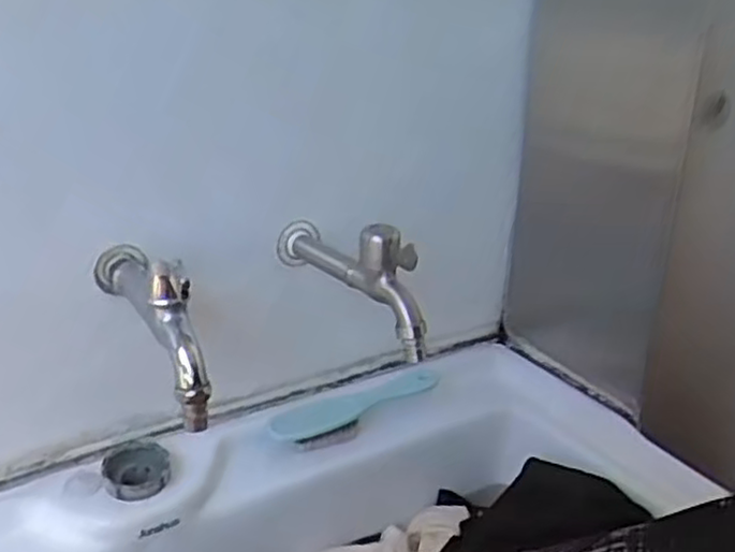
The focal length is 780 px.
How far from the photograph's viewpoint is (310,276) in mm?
691

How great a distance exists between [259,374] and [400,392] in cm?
13.5

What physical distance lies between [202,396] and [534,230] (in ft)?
1.498

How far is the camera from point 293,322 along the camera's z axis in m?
0.707

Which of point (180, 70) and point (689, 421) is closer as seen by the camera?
point (180, 70)

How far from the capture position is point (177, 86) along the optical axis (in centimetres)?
61.8

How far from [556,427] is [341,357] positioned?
0.213 meters

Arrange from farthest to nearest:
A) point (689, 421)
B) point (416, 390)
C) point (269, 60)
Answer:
point (689, 421) > point (416, 390) > point (269, 60)

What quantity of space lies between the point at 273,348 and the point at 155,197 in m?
0.212

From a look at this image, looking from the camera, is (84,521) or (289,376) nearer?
(84,521)

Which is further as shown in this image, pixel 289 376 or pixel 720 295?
pixel 720 295

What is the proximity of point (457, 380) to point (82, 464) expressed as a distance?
0.349 m

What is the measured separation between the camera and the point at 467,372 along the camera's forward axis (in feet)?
2.538

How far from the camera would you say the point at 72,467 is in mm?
606

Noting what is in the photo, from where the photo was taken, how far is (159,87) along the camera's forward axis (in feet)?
2.058

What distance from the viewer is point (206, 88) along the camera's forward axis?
1.989ft

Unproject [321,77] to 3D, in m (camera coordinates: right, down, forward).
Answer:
(-0.033, -0.142, 0.557)

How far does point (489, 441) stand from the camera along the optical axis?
28.81 inches

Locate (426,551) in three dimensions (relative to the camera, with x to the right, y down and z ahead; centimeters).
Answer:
(5.3, 24.5, 69.2)

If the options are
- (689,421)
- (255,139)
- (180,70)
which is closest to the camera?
(180,70)

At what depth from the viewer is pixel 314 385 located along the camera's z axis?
71.9cm

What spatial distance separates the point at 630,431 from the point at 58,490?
490mm

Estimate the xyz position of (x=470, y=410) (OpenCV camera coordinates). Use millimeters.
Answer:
(99, 129, 746)
